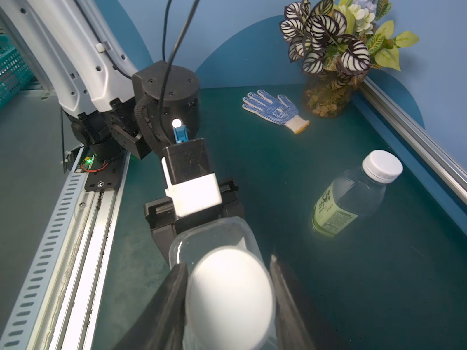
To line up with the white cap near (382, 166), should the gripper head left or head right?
right
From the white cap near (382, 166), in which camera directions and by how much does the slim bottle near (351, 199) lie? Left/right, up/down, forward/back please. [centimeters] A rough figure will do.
2cm left / 5cm down / 4cm forward
